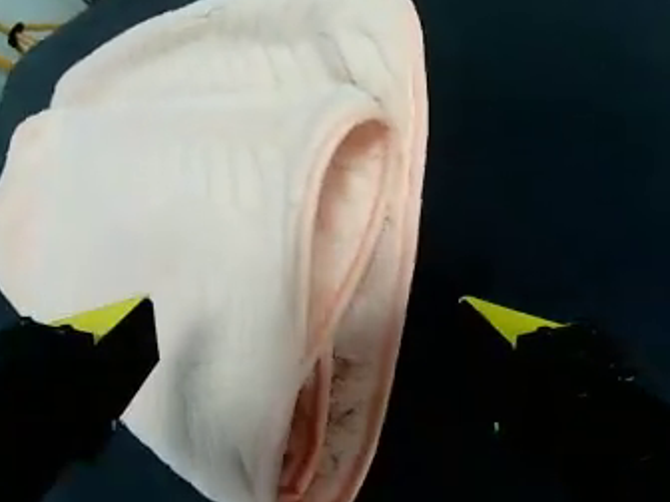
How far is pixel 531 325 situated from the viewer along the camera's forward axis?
0.283 ft

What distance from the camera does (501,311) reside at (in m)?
0.10

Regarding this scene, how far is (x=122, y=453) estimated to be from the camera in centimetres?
24.2

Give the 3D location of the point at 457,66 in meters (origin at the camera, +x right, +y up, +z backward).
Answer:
(0.049, 0.070, -0.147)

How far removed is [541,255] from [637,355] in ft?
0.16

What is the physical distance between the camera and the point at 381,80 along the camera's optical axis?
14.9 centimetres

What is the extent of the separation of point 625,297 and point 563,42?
9.3 cm

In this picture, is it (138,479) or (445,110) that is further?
(138,479)

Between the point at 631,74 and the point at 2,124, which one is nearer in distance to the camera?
the point at 631,74

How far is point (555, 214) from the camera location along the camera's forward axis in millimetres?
125

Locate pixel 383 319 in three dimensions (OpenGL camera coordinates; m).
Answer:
(0.017, -0.024, -0.145)

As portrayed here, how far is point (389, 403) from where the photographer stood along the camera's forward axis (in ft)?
0.49

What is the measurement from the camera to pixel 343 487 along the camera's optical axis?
5.60 inches

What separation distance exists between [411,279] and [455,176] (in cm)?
4.0

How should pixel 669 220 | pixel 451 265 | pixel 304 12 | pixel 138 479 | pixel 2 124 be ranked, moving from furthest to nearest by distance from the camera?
pixel 2 124 → pixel 138 479 → pixel 304 12 → pixel 451 265 → pixel 669 220

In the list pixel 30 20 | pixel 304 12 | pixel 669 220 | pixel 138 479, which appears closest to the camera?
pixel 669 220

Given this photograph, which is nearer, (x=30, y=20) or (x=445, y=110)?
(x=445, y=110)

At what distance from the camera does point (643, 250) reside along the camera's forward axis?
108mm

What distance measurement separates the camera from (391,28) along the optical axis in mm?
151

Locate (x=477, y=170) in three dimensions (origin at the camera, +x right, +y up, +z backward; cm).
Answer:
(5.1, 2.7, -14.1)

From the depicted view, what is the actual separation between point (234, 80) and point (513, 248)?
0.15m

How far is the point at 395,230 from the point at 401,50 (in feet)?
0.23

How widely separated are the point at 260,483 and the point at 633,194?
0.520 ft
